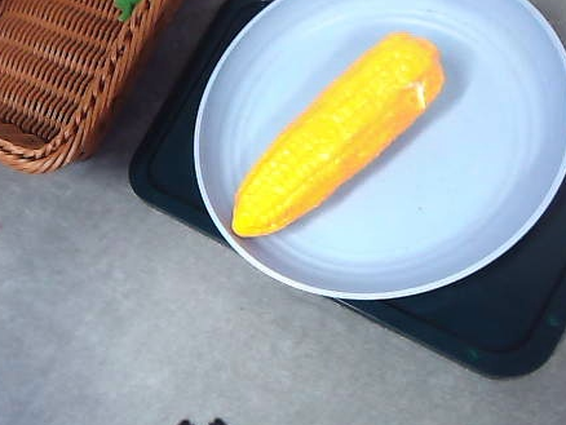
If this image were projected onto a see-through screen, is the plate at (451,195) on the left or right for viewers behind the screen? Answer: left
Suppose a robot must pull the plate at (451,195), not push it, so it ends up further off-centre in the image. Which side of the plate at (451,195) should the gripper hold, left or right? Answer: right
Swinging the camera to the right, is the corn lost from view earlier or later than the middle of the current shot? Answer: later
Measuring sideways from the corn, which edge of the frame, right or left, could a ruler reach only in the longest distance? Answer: left
